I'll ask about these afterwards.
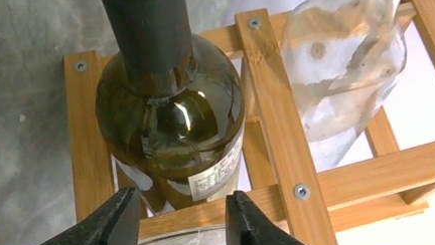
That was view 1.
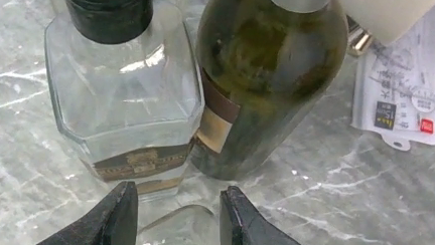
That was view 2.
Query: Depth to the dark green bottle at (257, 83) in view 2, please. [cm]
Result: 20.5 centimetres
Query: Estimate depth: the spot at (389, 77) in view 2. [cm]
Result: 42.3 centimetres
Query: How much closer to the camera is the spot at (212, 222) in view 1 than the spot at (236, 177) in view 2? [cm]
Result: 14.6 centimetres
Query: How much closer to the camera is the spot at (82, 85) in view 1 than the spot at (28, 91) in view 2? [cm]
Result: 13.9 centimetres
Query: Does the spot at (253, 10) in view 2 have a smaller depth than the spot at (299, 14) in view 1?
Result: yes
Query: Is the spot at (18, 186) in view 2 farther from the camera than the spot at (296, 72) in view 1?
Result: yes
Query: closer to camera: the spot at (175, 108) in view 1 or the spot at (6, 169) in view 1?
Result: the spot at (175, 108) in view 1
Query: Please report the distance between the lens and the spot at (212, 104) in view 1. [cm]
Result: 20.4 centimetres
